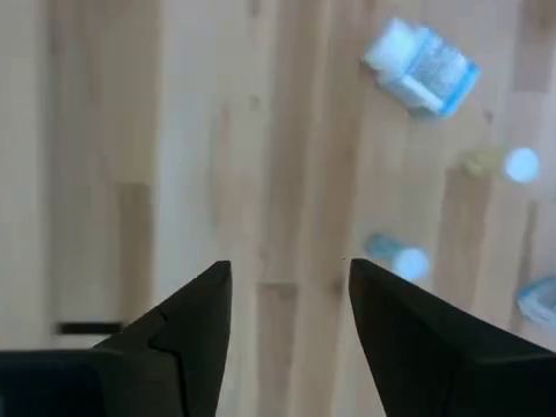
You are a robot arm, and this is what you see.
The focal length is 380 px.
Splitting the image with a vertical line between the white-capped bottle near <429, 74> and the white cap near <521, 160>, is the white cap near <521, 160> in the right or left part?
Answer: right
In a mirror-image copy of this photo, is the white-capped bottle near <429, 74> to the left or right of the white cap near <521, 160>?
Answer: right
